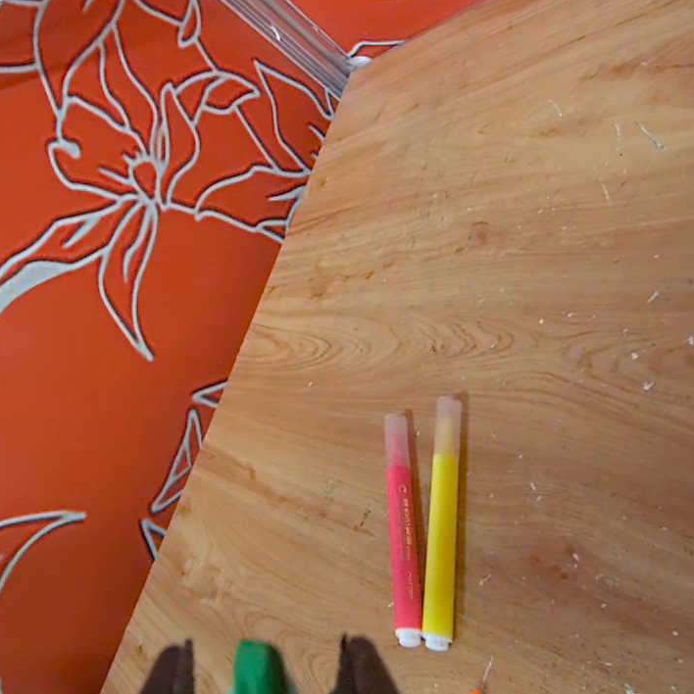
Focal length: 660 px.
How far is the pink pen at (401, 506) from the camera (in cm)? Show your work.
Physical span ~ 13.5 cm
Edge pixels: (396, 414), (411, 647)
Apparent span = sqrt((411 - 396)**2 + (647 - 414)**2) = 233 px
Distance from the camera = focal length * physical span / apparent span = 660 * 13.5 / 233 = 38.2 cm
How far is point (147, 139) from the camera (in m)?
0.71
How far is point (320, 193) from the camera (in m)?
0.71
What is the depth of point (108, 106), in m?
0.69
